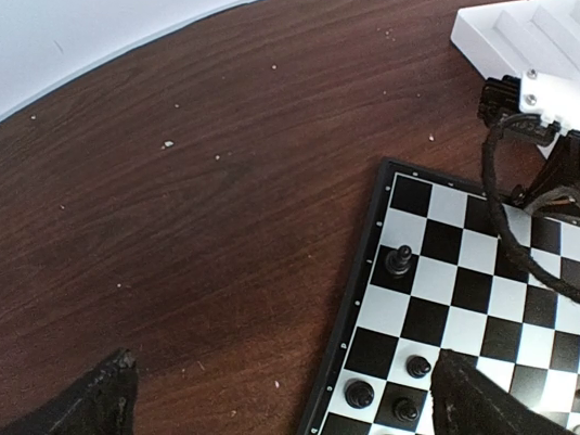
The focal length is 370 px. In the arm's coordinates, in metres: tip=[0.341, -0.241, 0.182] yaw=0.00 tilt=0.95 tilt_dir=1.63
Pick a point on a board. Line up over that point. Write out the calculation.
Board: pixel (463, 299)
Spot straight below the gripper: (304, 376)
Error right in the picture ~ 0.118 m
Error up in the picture ~ 0.046 m
Picture right, in the arm's axes = (cos(yaw), sin(yaw)) = (cos(0.00), sin(0.00)) = (1.000, 0.000)
Picture up, in the arm's axes = (-sin(yaw), cos(yaw)) = (0.000, 1.000)
Move = error right * picture right + error up * picture up = 0.118 * (1.000, 0.000) + 0.046 * (0.000, 1.000) = (0.118, 0.046) m
Goal = tip + move = (0.341, -0.241) + (0.118, 0.046) = (0.459, -0.195) m
Distance to move = sqrt(0.118**2 + 0.046**2) = 0.127 m
Lined up already (within 0.02 m)? 0.127 >= 0.02, so no
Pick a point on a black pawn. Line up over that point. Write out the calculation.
Black pawn: pixel (360, 392)
Spot straight below the gripper: (304, 376)
Error right in the picture ~ 0.037 m
Error up in the picture ~ -0.013 m
Picture right, in the arm's axes = (cos(yaw), sin(yaw)) = (cos(0.00), sin(0.00)) = (1.000, 0.000)
Picture up, in the arm's axes = (-sin(yaw), cos(yaw)) = (0.000, 1.000)
Move = error right * picture right + error up * picture up = 0.037 * (1.000, 0.000) + (-0.013) * (0.000, 1.000) = (0.037, -0.013) m
Goal = tip + move = (0.341, -0.241) + (0.037, -0.013) = (0.378, -0.254) m
Distance to move = sqrt(0.037**2 + (-0.013)**2) = 0.039 m
Lined up already (within 0.02 m)? 0.039 >= 0.02, so no
